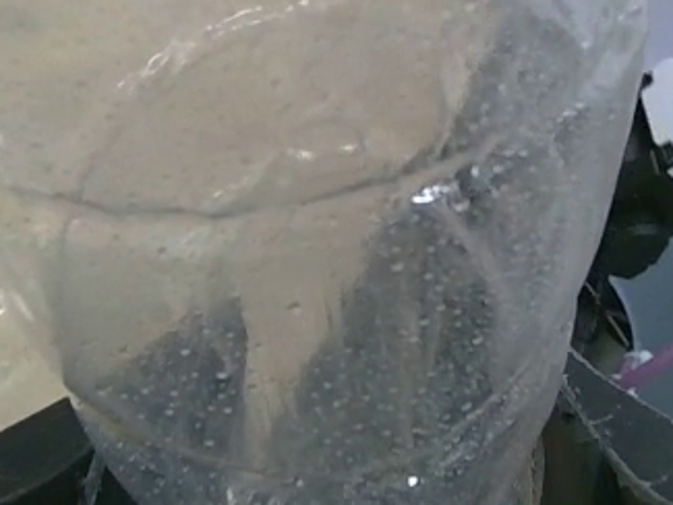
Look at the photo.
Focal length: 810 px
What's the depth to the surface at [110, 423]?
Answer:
0.094 meters
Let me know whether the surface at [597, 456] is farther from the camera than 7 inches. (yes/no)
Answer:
no
